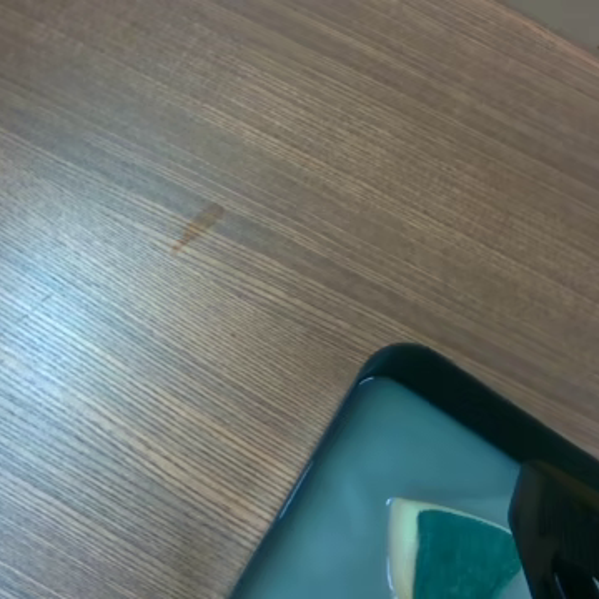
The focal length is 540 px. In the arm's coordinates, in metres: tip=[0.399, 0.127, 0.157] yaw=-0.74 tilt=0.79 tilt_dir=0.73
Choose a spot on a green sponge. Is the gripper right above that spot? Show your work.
Green sponge: pixel (455, 563)
Going straight down, the gripper lands at: (206, 487)
Error right in the image ~ 0.105 m
Error up in the image ~ -0.030 m
Image right, in the arm's axes = (cos(yaw), sin(yaw)) = (cos(-0.74), sin(-0.74)) = (0.738, -0.674)
Image up, in the arm's axes = (-sin(yaw), cos(yaw)) = (0.674, 0.738)
Move = error right * image right + error up * image up = 0.105 * (0.738, -0.674) + (-0.030) * (0.674, 0.738) = (0.057, -0.093) m
New position = tip + move = (0.399, 0.127) + (0.057, -0.093) = (0.456, 0.034) m
Distance to move = sqrt(0.057**2 + (-0.093)**2) = 0.109 m
Lined up (within 0.02 m)? 0.109 >= 0.02, so no
